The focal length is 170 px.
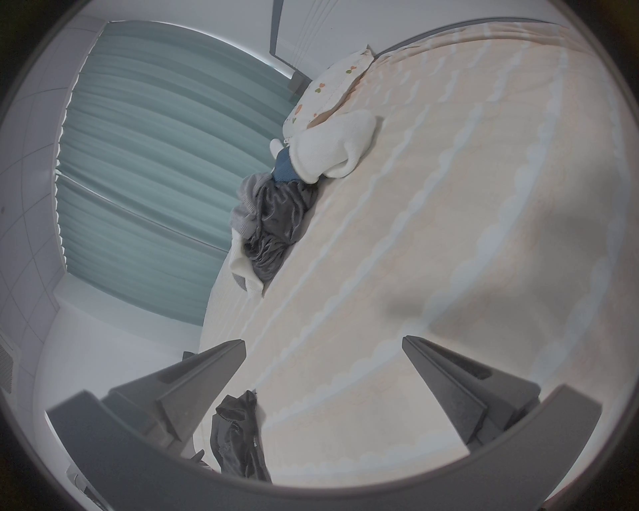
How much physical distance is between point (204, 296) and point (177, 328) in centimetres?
83.9

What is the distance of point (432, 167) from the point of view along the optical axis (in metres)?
0.139

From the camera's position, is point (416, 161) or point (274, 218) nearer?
point (416, 161)

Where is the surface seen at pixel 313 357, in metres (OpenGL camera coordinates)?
(-0.007, -0.117, -0.181)

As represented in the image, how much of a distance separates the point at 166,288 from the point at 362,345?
2.613 meters

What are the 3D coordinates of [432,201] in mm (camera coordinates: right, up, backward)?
(100, 48, -132)

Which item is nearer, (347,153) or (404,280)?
(404,280)

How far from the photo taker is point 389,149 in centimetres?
20.0

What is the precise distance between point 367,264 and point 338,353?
0.094 meters

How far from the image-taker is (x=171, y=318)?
2.063 m

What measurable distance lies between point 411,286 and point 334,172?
216 mm

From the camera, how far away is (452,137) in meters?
0.126

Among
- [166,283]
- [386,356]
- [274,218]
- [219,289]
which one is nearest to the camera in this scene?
[386,356]

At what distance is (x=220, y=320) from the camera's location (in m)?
0.689

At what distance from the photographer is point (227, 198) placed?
143.4 centimetres

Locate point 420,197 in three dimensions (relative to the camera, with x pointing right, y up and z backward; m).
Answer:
(0.095, 0.054, -0.143)

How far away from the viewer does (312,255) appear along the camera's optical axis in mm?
262

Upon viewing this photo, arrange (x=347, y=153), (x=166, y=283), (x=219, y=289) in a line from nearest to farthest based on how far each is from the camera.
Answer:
(x=347, y=153)
(x=219, y=289)
(x=166, y=283)

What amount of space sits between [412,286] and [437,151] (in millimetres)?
140

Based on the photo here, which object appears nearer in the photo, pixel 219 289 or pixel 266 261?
pixel 266 261

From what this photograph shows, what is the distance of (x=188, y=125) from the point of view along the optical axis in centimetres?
95.5

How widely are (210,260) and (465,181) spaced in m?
2.139

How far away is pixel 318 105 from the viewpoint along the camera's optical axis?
454 millimetres
